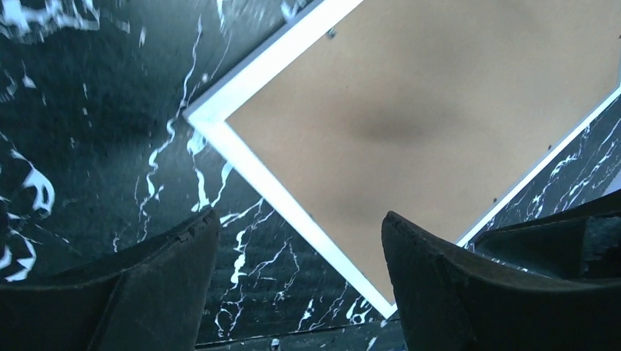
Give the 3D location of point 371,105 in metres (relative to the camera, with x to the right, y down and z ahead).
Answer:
(0.051, -0.055, 0.240)

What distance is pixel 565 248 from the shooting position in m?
0.179

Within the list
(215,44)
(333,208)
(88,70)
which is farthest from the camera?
(333,208)

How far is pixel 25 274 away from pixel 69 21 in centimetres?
14.9

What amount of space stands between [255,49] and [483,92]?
0.223 meters

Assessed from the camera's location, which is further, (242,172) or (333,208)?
(333,208)

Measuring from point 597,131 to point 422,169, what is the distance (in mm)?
373

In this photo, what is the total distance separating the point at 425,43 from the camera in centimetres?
23.9

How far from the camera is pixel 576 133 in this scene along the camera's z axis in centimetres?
42.4

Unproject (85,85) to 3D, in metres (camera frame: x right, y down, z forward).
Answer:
(-0.113, -0.048, 0.161)

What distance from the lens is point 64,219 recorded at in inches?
7.26

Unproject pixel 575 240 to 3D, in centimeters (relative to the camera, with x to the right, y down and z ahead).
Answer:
(15.2, 3.5, 17.5)

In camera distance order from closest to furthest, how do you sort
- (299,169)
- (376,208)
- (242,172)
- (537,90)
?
(242,172)
(299,169)
(376,208)
(537,90)

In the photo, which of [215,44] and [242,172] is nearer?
[215,44]

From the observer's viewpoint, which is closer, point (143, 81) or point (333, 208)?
point (143, 81)

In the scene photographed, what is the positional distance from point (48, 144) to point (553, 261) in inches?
11.47

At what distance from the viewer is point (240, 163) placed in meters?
0.206

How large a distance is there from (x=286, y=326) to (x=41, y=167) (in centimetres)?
25.6

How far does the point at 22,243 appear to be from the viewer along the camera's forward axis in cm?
18.0

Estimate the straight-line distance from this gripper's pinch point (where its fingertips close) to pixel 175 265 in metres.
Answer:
0.064

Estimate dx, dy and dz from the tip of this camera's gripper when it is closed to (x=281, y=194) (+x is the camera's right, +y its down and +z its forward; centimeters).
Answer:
(-1.5, -0.6, 8.3)

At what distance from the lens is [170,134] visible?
0.191 meters

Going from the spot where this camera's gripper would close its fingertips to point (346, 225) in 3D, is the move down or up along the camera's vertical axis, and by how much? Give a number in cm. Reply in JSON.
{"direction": "down", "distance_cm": 2.5}

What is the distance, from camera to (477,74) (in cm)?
28.1

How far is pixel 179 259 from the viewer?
10.1cm

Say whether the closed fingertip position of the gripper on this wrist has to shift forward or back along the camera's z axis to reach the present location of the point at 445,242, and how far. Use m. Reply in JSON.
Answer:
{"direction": "back", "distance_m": 0.049}

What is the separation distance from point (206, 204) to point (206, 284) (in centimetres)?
9.9
